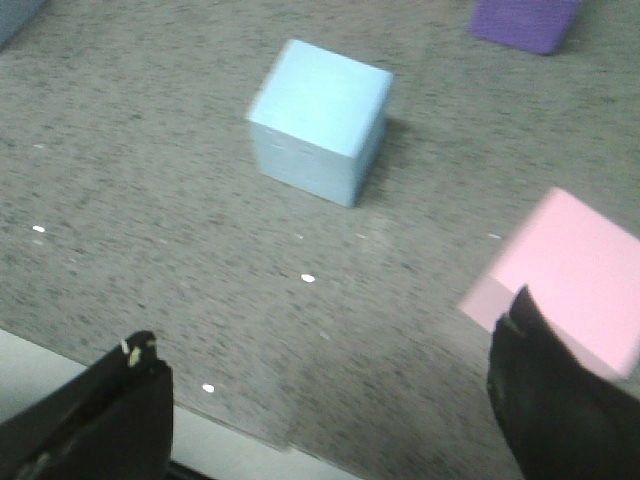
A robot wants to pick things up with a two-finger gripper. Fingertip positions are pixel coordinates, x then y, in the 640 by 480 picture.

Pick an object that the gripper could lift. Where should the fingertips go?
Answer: [[256, 167], [394, 108]]

